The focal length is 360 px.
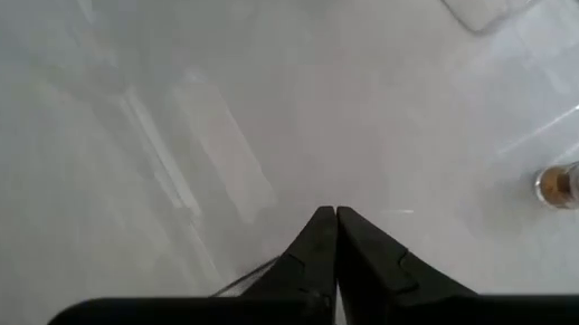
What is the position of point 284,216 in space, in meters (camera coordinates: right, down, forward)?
(-0.004, 0.048, 0.323)

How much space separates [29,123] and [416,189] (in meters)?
0.35

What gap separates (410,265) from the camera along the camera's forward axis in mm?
68

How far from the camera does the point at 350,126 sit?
0.34m

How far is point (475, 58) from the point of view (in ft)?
1.17

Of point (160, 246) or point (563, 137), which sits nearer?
point (160, 246)

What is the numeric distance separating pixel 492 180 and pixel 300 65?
0.21 m

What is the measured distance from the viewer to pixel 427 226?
328 millimetres

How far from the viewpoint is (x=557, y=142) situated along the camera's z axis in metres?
0.35

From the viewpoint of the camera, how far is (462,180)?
0.34 meters

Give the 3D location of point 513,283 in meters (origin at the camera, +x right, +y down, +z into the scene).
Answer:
(0.206, 0.111, 0.323)

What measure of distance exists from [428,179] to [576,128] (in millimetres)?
166

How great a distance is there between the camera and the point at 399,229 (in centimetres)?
32.6

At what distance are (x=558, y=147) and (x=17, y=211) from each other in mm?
501

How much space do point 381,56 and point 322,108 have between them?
81 mm

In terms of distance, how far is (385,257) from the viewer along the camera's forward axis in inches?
2.80

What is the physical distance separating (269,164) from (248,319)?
295 mm

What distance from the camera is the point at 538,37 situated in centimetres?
36.3

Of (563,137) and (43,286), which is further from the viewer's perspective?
(563,137)

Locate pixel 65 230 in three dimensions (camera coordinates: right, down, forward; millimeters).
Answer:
(-190, 58, 313)
